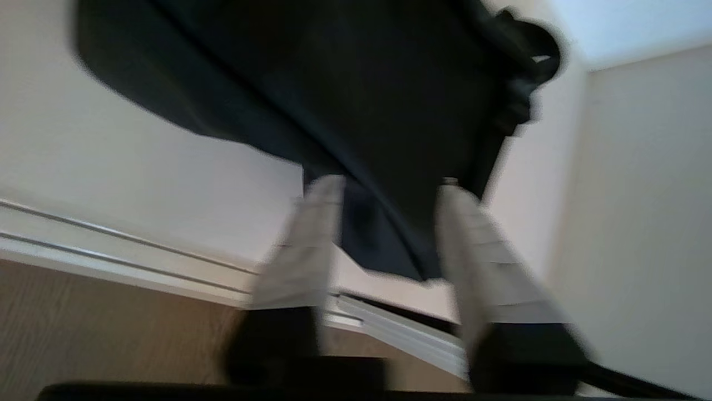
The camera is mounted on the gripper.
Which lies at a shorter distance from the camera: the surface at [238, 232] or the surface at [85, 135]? The surface at [85, 135].
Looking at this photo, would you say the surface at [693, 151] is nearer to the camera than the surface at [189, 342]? Yes.
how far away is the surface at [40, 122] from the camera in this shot About 51.4 cm.
